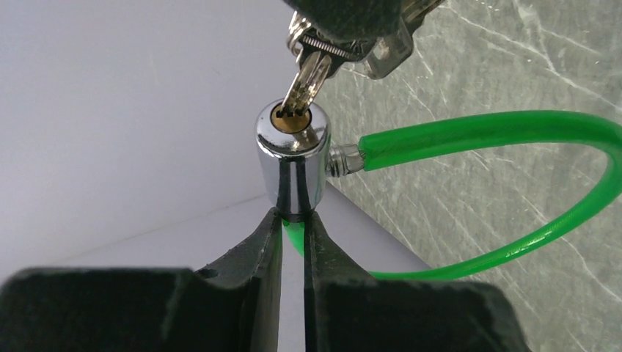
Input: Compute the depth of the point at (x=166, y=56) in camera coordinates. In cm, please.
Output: Around 57.5 centimeters.
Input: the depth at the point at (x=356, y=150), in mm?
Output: Around 106 millimeters.
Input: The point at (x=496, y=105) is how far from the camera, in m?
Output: The point at (x=496, y=105) sits about 0.372 meters away.
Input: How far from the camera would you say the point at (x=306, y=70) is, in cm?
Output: 7.6 centimeters or so.
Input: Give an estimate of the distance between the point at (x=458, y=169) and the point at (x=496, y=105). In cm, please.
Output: About 10.4 centimeters, straight-line.
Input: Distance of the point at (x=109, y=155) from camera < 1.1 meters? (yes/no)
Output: Yes.
